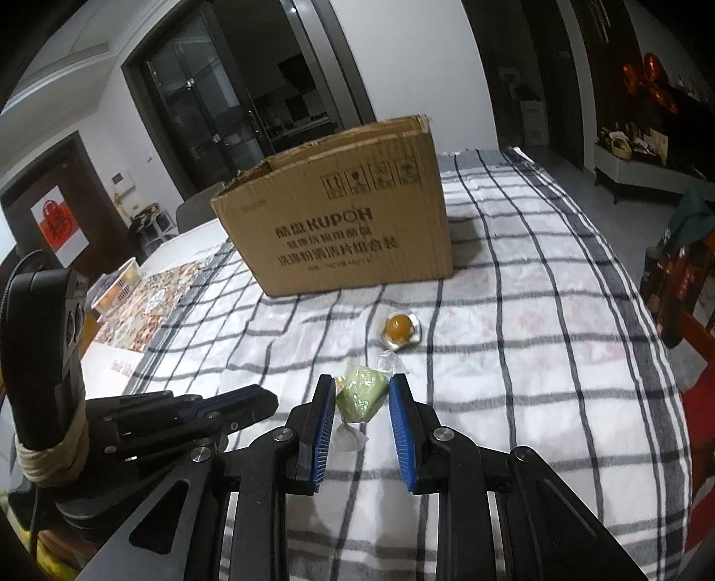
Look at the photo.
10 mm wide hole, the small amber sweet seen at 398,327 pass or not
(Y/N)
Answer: N
